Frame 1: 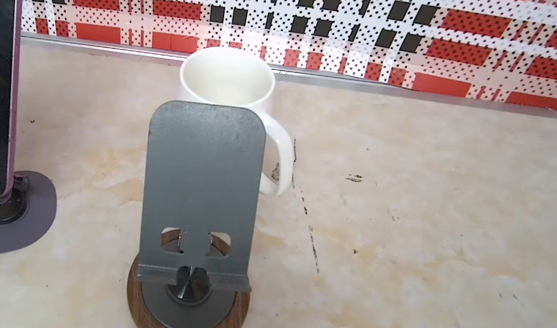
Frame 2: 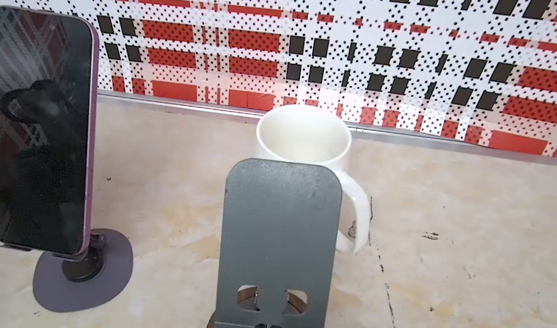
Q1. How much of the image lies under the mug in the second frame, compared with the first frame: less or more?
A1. less

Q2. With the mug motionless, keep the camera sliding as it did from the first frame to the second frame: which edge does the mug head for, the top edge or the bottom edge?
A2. the bottom edge

